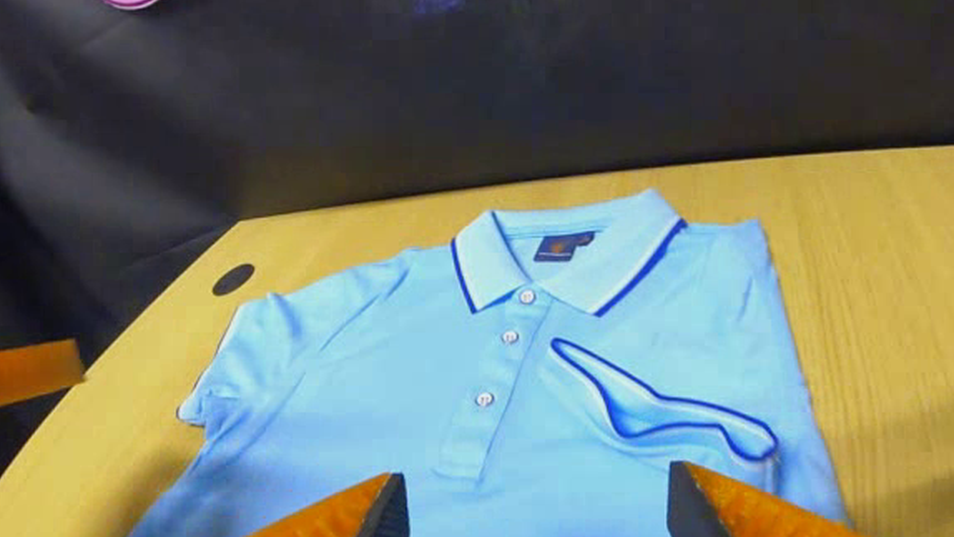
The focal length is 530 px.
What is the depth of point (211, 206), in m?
0.578
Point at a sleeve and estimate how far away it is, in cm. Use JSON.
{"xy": [285, 325], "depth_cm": 39.0}
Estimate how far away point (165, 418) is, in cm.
32.8
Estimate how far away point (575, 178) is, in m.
0.458
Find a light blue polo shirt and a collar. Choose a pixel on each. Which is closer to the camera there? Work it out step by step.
Light blue polo shirt: at (527, 361), depth ≈ 29.1 cm
Collar: at (632, 220), depth ≈ 36.8 cm
Comparison: 29.1 < 36.8
Closer: light blue polo shirt
